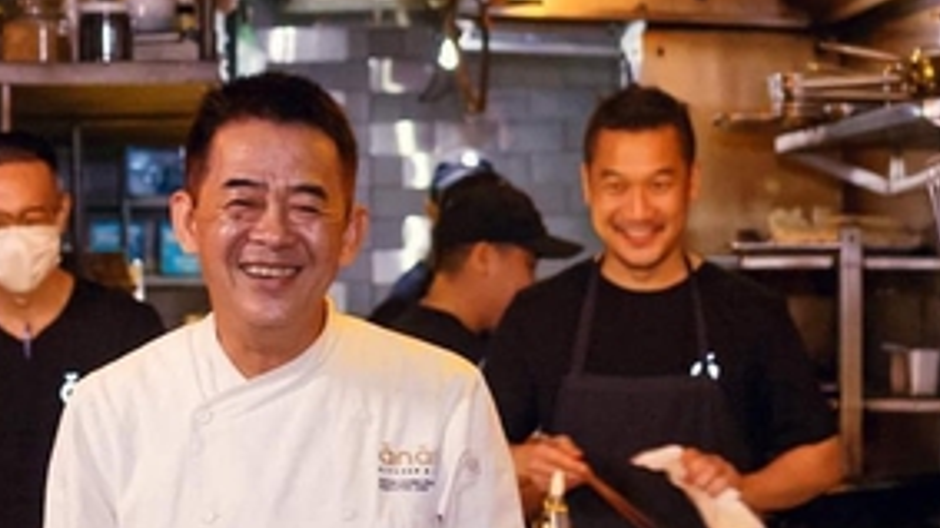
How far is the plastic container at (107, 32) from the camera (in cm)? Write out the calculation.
Opposite edges: (104, 0), (104, 63)
True span ≈ 12.9 cm
Span in the image = 63 − 0 = 63 px
Focal length ≈ 2340 px
Depth = focal length × true span / span in the image = 2340 × 12.9 / 63 = 479.1 cm
